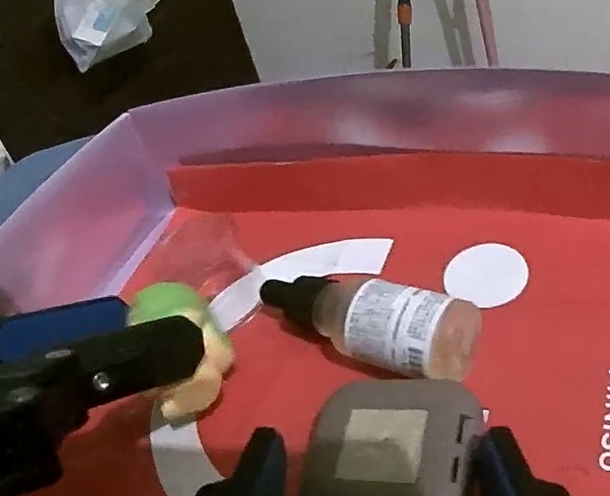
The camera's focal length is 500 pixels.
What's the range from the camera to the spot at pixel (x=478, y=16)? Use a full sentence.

The distance between the lens and the spot at pixel (x=478, y=16) is 1089 mm.

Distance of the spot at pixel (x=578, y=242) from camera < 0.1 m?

No

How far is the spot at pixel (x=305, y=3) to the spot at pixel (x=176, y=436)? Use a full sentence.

The distance of the spot at pixel (x=305, y=3) from the spot at pixel (x=176, y=436) is about 1364 mm.

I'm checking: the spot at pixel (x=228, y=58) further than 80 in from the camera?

No

